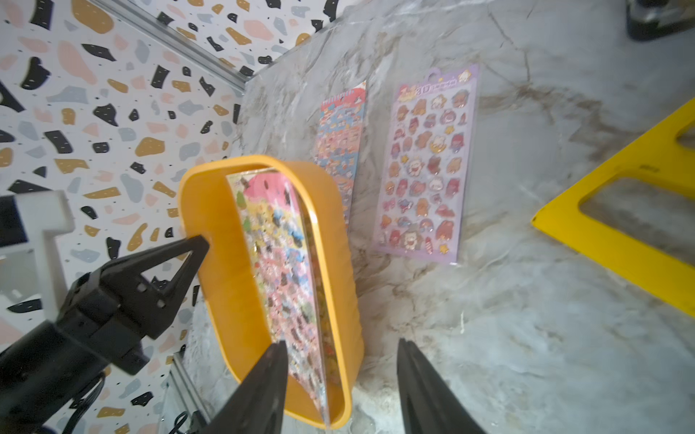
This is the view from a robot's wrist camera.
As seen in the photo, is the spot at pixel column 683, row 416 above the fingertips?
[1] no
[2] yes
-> [1]
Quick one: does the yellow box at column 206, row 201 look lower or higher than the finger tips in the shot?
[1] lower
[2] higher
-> [2]
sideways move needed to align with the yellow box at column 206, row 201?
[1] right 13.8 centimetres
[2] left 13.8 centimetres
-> [2]
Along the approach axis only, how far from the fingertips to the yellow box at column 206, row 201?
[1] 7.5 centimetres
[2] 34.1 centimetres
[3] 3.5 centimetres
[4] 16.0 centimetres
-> [4]
